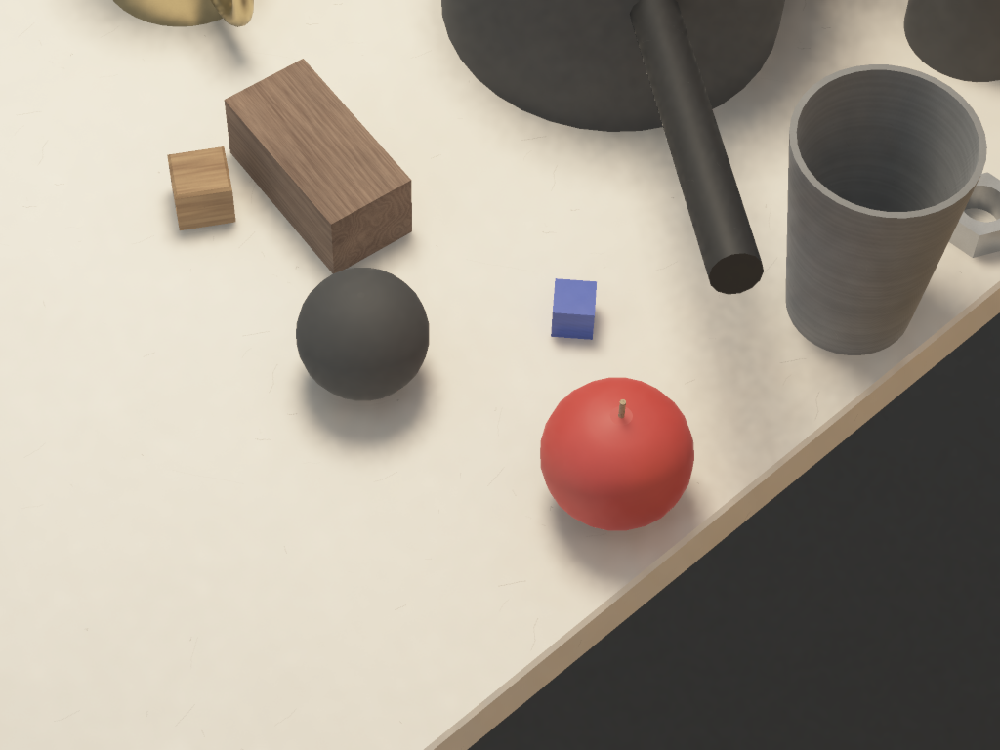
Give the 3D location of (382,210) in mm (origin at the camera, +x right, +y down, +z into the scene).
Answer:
(-52, -72, 1077)

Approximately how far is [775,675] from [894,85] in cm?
92.2

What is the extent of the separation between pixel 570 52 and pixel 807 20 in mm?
146

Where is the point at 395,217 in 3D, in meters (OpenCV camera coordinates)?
(-0.046, -0.070, 1.088)

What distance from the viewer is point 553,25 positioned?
1.08 metres

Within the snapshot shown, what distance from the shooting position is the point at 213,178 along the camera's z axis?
108.8 cm

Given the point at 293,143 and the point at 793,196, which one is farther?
the point at 293,143

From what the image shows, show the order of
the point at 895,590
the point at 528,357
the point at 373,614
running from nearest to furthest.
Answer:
1. the point at 373,614
2. the point at 528,357
3. the point at 895,590

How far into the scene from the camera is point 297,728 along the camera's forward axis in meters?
0.97

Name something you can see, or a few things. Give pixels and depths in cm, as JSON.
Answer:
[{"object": "nut", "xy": [976, 230], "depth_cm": 109.1}, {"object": "ball", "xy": [362, 334], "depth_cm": 101.1}]

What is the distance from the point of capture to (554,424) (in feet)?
3.26

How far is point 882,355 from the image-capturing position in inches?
42.24

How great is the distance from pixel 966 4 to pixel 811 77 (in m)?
0.08

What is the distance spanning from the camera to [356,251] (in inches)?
42.85

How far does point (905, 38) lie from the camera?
3.858 ft

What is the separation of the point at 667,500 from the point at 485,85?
0.26 metres

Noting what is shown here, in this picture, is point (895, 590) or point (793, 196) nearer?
point (793, 196)

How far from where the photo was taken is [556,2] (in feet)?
3.52
